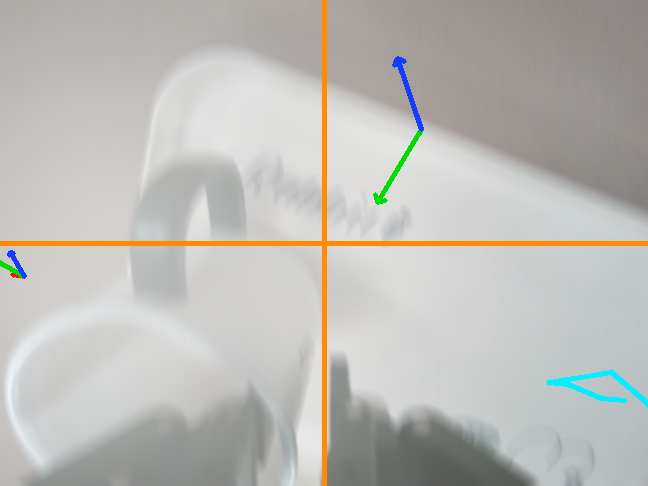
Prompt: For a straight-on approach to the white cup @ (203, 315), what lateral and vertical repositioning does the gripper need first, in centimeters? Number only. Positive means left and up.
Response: 2.6, 4.7

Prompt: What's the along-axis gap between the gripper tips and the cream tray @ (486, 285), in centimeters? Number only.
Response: 2.0

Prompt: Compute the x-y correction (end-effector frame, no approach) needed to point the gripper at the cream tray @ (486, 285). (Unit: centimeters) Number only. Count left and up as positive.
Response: -8.3, 4.3

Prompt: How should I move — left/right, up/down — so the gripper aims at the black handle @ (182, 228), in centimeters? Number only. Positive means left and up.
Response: 3.1, 7.2

